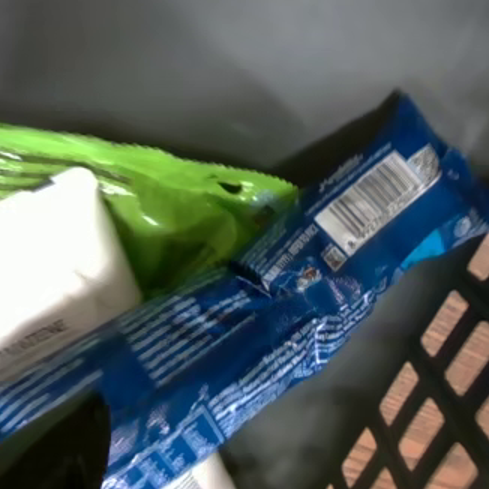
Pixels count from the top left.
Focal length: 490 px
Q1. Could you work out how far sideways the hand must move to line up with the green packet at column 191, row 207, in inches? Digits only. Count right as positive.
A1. -1.5

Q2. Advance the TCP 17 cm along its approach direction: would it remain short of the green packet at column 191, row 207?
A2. Nope.

